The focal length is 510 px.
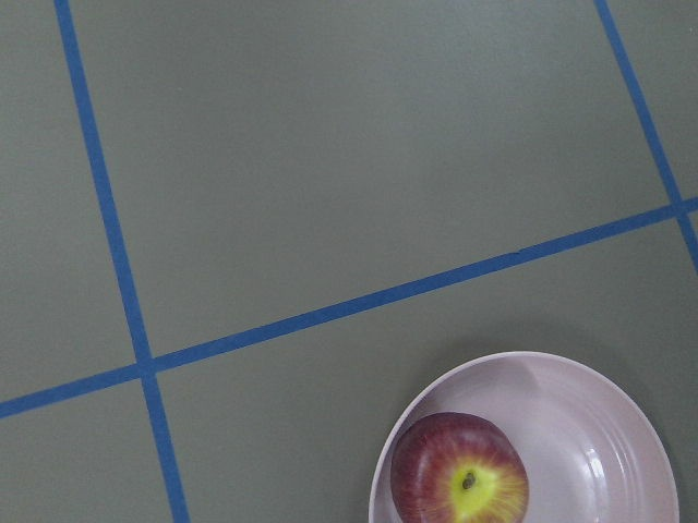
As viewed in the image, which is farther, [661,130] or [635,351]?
[661,130]

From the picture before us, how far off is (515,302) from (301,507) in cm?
20.2

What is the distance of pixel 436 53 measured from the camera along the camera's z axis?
1.256 feet

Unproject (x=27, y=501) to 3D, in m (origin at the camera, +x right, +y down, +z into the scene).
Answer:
(-0.204, 0.152, 0.320)

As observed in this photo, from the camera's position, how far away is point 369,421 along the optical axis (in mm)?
343

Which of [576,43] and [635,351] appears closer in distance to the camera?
[635,351]

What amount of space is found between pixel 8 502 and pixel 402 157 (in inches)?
13.69

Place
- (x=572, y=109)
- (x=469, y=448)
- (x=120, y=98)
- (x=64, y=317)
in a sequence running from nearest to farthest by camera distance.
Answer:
1. (x=469, y=448)
2. (x=64, y=317)
3. (x=120, y=98)
4. (x=572, y=109)

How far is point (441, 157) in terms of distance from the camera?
0.37 meters

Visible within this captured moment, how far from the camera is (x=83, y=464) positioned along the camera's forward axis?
325 mm

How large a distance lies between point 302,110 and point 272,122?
0.02m

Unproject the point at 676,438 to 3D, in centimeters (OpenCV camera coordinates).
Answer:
(23.2, 12.4, 35.6)

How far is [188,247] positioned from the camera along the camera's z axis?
1.144 feet

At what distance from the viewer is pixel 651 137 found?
0.39m

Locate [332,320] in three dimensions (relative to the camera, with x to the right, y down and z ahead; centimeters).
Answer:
(-1.2, 4.0, 35.0)

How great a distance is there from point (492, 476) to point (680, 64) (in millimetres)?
350

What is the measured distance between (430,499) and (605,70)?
0.34m

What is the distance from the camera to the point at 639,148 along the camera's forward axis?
15.15 inches

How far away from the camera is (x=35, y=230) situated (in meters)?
0.34

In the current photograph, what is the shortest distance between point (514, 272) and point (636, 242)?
0.320 ft

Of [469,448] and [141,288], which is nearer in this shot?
[469,448]

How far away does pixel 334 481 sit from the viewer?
1.103ft

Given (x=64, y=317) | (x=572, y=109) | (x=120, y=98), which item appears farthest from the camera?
(x=572, y=109)
